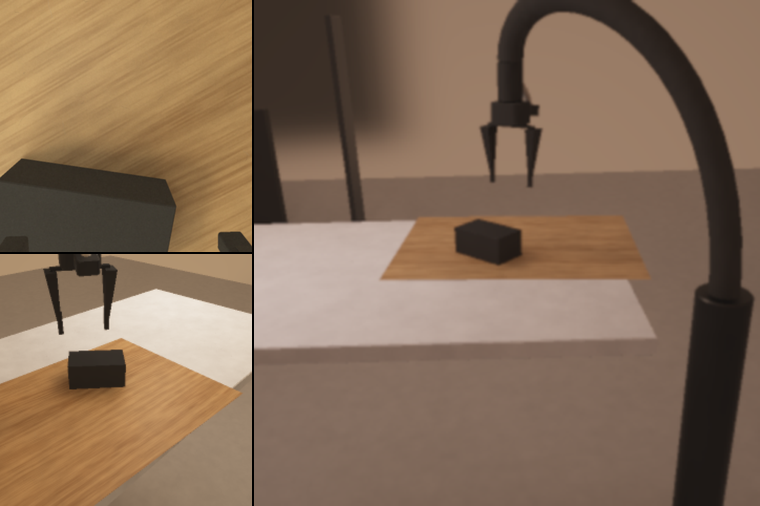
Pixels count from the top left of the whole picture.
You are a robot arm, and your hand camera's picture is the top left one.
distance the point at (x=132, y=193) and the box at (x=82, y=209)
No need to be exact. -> Somewhere around 0.04 m.
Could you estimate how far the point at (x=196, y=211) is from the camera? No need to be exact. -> 0.27 m from the camera.
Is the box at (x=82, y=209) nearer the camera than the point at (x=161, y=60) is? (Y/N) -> Y
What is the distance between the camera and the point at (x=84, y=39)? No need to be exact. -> Its depth is about 0.25 m.
